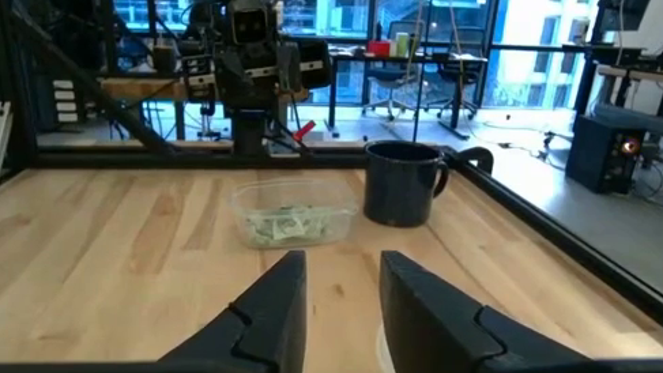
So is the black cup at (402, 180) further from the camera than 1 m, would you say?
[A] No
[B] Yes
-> [A] No
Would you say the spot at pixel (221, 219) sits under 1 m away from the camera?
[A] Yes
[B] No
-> [A] Yes
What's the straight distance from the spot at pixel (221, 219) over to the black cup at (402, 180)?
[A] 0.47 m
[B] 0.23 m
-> [B] 0.23 m
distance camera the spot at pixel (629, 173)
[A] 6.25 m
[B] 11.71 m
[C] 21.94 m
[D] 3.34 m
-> [D] 3.34 m
